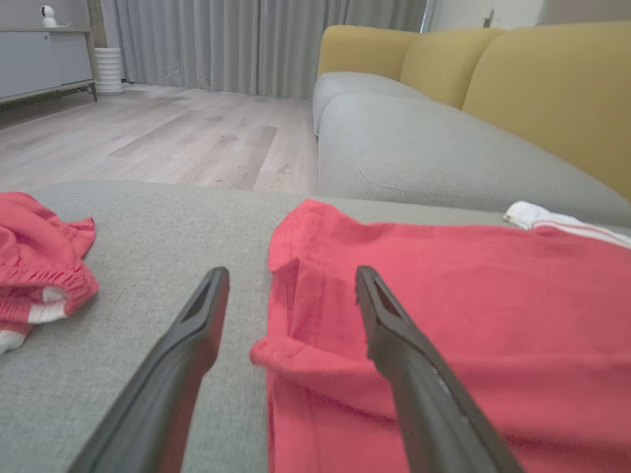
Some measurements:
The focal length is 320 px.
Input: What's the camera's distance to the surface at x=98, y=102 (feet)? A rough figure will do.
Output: About 8 feet.
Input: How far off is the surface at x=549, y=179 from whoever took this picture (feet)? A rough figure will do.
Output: About 2 feet.
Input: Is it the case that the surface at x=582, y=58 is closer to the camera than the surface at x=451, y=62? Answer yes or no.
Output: Yes.
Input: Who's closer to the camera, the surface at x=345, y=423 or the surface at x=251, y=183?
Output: The surface at x=345, y=423.
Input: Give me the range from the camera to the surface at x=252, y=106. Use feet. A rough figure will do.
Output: About 9 feet.
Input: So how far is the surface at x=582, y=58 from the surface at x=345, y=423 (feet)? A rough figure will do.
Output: About 4 feet.
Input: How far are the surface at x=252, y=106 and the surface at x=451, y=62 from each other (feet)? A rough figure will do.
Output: About 6 feet.
